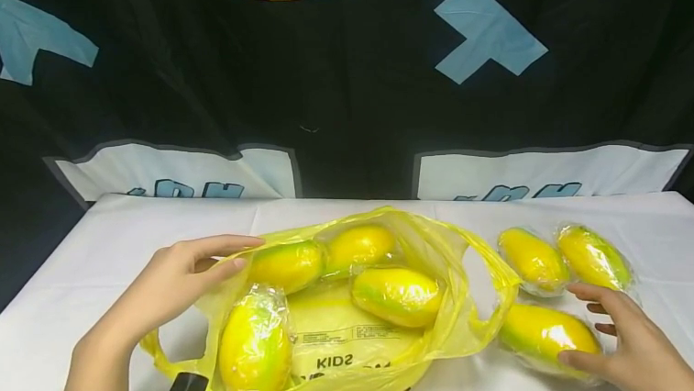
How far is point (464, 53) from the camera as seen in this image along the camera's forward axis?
512mm

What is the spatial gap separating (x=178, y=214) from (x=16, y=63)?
311 mm

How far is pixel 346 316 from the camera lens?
0.571m

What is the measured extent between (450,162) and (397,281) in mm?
246

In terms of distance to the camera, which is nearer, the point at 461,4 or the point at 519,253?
the point at 461,4

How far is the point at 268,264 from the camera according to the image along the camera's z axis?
1.807 ft

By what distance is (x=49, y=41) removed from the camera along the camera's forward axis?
53.6 cm

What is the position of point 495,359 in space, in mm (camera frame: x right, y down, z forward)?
(168, 204, 524)

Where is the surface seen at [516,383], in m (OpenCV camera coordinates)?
(0.184, 0.224, 0.504)

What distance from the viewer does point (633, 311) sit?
1.341 feet

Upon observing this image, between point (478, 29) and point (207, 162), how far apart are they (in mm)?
450

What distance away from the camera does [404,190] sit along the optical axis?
0.722 m

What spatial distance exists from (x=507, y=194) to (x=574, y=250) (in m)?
0.177

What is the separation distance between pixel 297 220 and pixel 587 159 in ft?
1.511

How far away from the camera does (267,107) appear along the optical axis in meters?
0.612

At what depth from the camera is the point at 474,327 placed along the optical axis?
469 millimetres

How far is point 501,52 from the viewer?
1.706 feet

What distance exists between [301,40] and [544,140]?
386mm

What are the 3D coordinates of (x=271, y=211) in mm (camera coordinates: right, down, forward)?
(-119, 26, 730)
